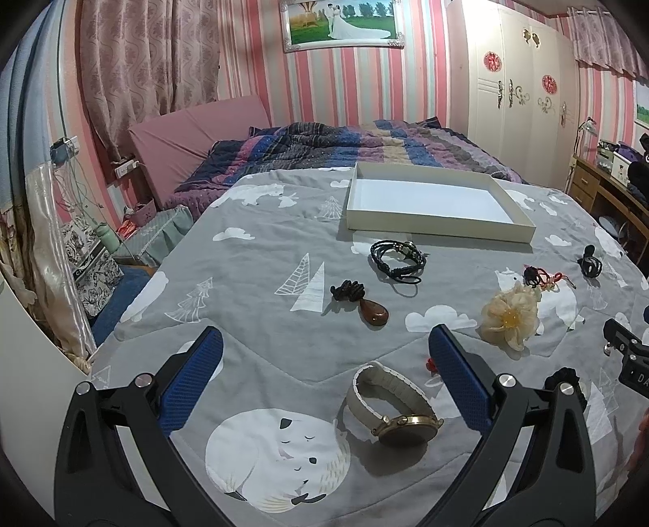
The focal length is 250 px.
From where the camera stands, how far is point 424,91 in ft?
7.34

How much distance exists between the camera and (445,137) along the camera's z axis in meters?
1.89

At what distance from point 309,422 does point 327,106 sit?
3.06 meters

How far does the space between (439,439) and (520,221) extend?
405 millimetres

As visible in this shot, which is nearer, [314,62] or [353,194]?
[353,194]

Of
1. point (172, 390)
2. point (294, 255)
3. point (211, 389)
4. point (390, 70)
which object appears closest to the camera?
point (172, 390)

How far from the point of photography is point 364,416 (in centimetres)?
15.4

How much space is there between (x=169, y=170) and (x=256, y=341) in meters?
1.55

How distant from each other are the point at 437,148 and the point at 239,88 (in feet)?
7.13

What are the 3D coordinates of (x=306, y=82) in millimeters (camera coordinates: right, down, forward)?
(-202, -2049, 2389)

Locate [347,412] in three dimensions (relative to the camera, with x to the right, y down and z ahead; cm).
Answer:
(1.9, 12.5, 17.6)

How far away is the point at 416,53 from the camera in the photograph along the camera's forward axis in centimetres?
195.1

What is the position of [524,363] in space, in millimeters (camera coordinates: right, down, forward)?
(205, 107, 179)

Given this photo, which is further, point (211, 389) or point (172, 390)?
point (211, 389)

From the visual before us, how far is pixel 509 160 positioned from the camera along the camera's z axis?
1973 mm

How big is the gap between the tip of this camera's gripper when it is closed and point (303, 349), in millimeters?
114

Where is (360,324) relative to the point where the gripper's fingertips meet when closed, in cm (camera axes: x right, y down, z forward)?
(3.7, 3.2, 11.7)

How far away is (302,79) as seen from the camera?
7.763 feet

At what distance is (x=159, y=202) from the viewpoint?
127.4 centimetres

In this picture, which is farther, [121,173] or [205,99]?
[205,99]

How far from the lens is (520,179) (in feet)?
3.45

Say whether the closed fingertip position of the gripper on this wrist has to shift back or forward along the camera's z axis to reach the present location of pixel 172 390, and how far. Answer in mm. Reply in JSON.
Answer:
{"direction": "back", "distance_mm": 69}

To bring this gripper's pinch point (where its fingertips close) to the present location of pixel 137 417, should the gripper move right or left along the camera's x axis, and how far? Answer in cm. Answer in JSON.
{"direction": "left", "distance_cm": 5.1}

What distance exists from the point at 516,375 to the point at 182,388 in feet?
0.88

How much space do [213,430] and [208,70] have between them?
7.960 feet

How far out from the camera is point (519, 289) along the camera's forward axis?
23.1cm

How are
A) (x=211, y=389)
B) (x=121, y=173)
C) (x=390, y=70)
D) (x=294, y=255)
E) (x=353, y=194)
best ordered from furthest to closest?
1. (x=390, y=70)
2. (x=121, y=173)
3. (x=353, y=194)
4. (x=294, y=255)
5. (x=211, y=389)
